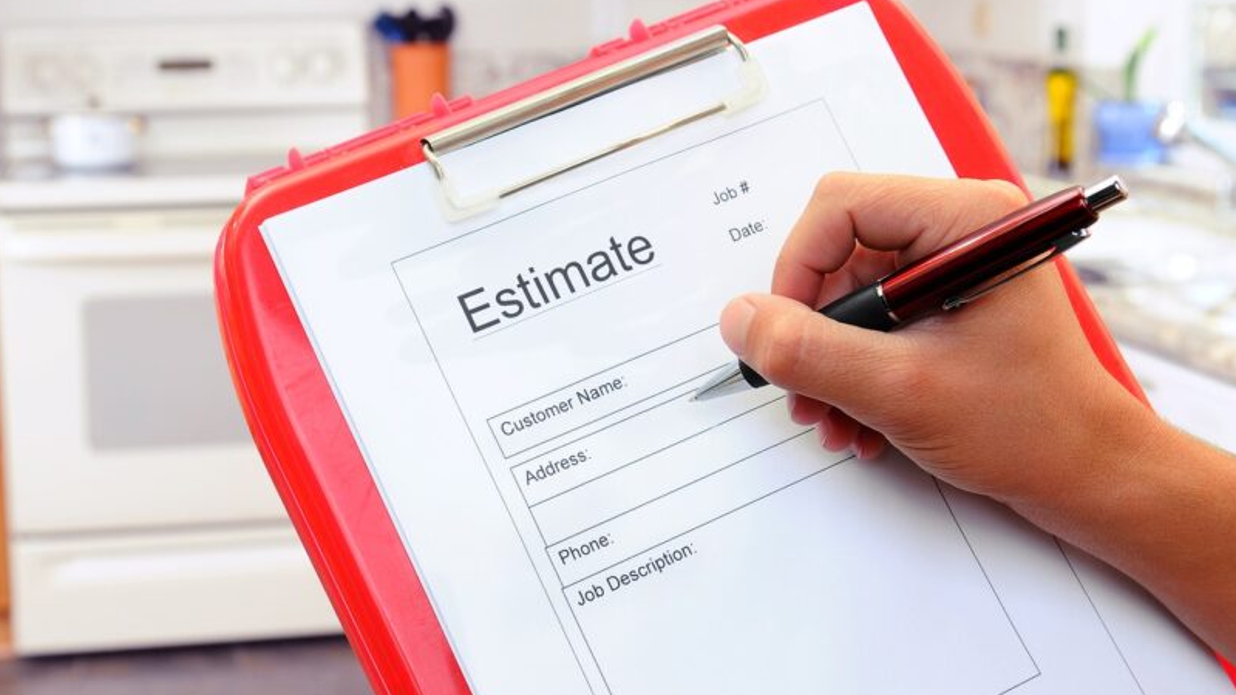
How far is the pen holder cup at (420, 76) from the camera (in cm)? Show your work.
Opposite edges: (404, 43), (404, 119)
Actual size ≈ 16.7 cm
Size in the image = 119 − 43 = 76 px
Focal length ≈ 1580 px
Distance = focal length × actual size ÷ size in the image = 1580 × 16.7 ÷ 76 = 347.2 cm
